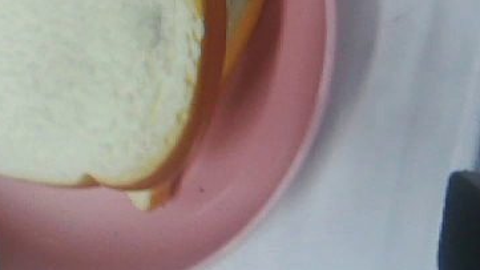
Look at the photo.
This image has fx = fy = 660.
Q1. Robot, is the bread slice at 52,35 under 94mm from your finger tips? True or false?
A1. false

